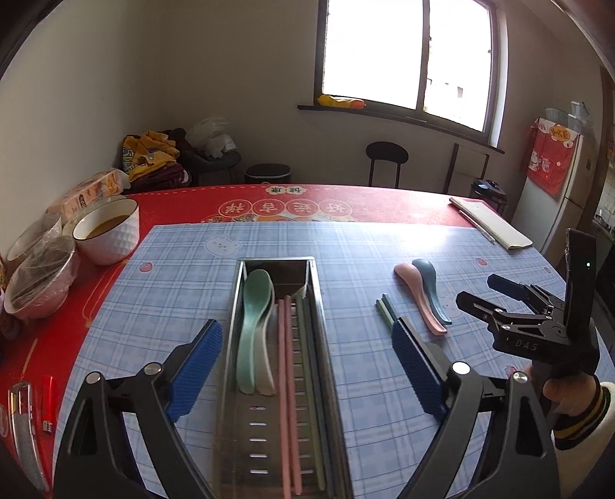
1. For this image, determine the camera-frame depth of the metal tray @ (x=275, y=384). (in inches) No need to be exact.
8in.
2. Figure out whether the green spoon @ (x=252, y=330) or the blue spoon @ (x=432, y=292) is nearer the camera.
The green spoon.
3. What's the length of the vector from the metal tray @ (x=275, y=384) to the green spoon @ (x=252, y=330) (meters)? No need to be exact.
0.06m.
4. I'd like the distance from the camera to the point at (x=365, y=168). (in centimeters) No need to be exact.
128cm.
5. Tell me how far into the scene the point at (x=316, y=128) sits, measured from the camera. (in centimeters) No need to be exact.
114cm.
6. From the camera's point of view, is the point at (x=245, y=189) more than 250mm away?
Yes.
